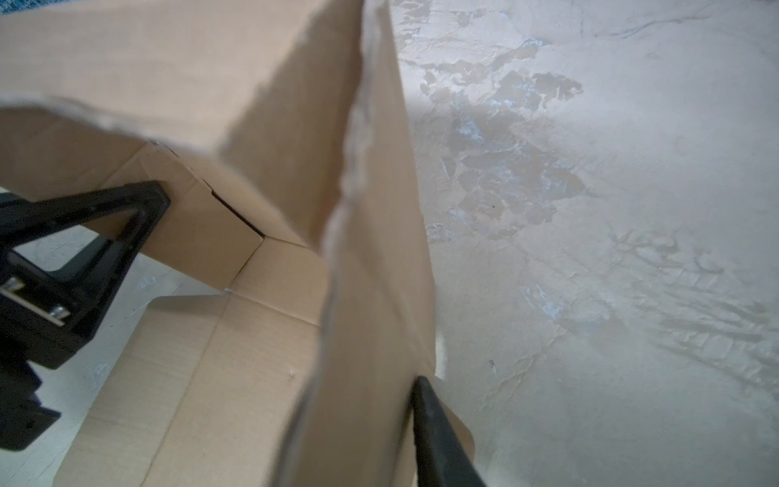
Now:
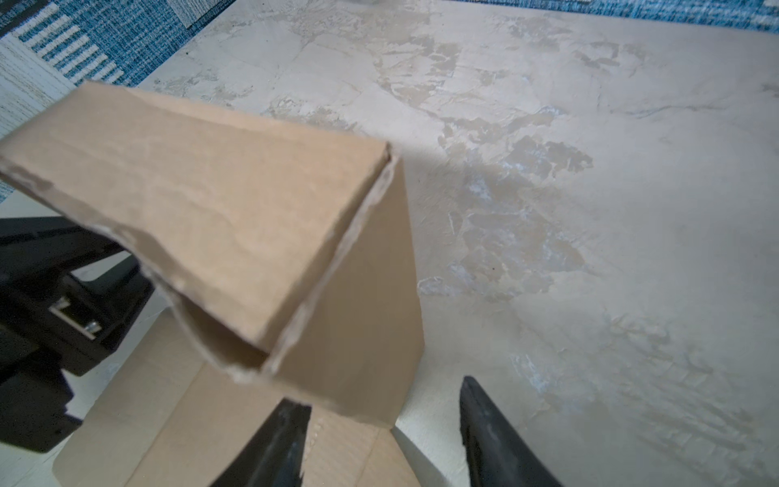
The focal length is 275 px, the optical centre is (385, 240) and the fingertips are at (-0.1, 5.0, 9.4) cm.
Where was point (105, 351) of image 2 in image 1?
[80, 339]
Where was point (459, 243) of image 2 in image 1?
[455, 187]
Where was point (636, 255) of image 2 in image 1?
[636, 172]
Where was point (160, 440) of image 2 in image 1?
[170, 437]
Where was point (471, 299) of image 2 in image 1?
[474, 240]
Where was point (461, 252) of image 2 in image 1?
[458, 195]
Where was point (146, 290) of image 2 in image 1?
[118, 270]
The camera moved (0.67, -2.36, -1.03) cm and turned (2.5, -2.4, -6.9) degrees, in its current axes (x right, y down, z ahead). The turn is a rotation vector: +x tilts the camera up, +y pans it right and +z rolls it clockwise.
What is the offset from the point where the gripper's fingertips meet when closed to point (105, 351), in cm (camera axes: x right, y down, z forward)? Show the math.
Match in image 1: (80, 339)
Lens distortion: small
Without the rotation = (80, 339) rotated by (-2.5, 2.4, 6.9) degrees = (91, 312)
Shift in y = 312 − 351 = -39 px
Pixels from centre = 312 − 240 = 72 px
Depth = (focal length × move down − pixels from centre × move ahead) ÷ shift = (275 × (-2.36) − 72 × (-1.03)) ÷ (-39) = (-649 − (-74.16)) ÷ (-39) = -574.84 ÷ (-39) = 14.7 cm
Right of the camera ≈ -15.0 cm
Down from the camera ≈ 5.6 cm
Offset = (right, down, depth) − fingertips = (-15.0, 5.6, 14.7) − (-0.1, 5.0, 9.4) = (-14.9, 0.6, 5.3) cm
Is that point where the fingertips would close? no
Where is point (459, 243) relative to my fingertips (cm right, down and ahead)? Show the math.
Match in image 1: (455, 187)
Lens distortion: small, but non-square pixels can throw off triangulation
Depth by eye ≈ 21.5 cm
Right of the camera = (x − centre x) × depth ÷ focal length = (459 − 385) × 21.5 ÷ 275 = 5.8 cm
Down from the camera = (y − centre y) × depth ÷ focal length = (243 − 240) × 21.5 ÷ 275 = 0.2 cm
Offset = (right, down, depth) − fingertips = (5.8, 0.2, 21.5) − (-0.1, 5.0, 9.4) = (5.9, -4.8, 12.1) cm
Is that point where the fingertips would close? no
